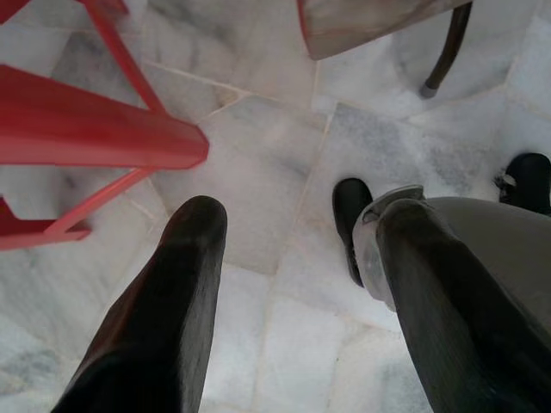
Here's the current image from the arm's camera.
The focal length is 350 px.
Distance of point (506, 115) from the lens? I need it in cm.
58.9cm.
Distance of point (281, 174) from the lens? I need it in cm.
63.8cm.
Distance of point (303, 76) from the lens? I need it in cm.
61.3cm.
Distance of point (479, 138) from the lens? I need it in cm.
59.8cm.
Distance of point (9, 135) from the lens? I need it in cm.
28.7cm.
Distance of point (529, 96) from the lens? I need it in cm.
58.1cm.
